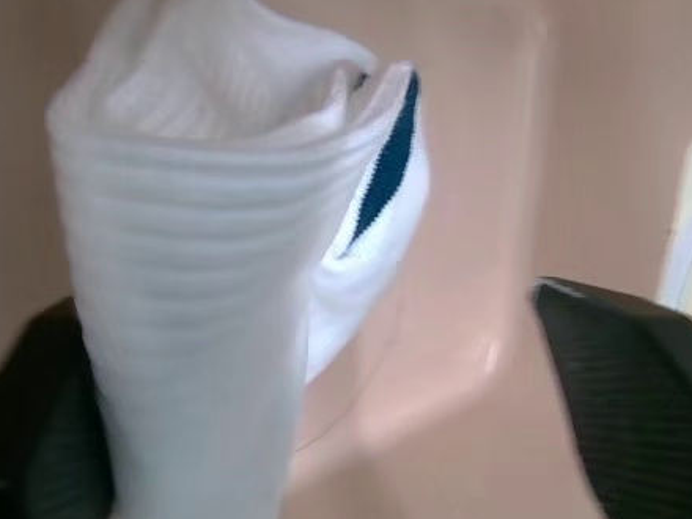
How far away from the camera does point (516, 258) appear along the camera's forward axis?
0.230 m

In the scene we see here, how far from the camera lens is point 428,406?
0.221 metres

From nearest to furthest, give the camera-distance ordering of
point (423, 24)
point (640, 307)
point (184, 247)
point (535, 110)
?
point (184, 247), point (640, 307), point (423, 24), point (535, 110)

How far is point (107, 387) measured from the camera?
66mm

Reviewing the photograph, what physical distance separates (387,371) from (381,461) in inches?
1.12

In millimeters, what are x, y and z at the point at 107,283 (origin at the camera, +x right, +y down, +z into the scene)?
(-24, 2, 61)

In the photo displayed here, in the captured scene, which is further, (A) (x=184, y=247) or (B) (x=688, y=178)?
(B) (x=688, y=178)

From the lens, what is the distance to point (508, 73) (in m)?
0.203

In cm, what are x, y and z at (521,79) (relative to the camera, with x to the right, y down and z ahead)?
(5.9, -6.0, 20.8)

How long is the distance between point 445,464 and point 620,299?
0.433 feet

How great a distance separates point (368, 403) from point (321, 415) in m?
0.019

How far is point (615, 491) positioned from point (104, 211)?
0.239ft

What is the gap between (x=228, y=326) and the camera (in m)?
0.067

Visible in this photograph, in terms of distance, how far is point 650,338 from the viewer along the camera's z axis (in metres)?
0.075

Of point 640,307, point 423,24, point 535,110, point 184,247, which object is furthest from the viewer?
point 535,110

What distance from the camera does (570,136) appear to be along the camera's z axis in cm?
21.5

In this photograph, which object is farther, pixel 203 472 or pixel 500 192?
pixel 500 192

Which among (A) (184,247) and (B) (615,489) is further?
(B) (615,489)

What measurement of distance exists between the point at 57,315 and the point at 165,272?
1.6 centimetres

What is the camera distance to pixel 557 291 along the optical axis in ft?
0.329

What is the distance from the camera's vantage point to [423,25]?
0.174 metres

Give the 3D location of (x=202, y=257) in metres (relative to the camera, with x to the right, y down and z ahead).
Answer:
(-0.014, 0.000, 0.061)

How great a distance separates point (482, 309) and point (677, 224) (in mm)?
69
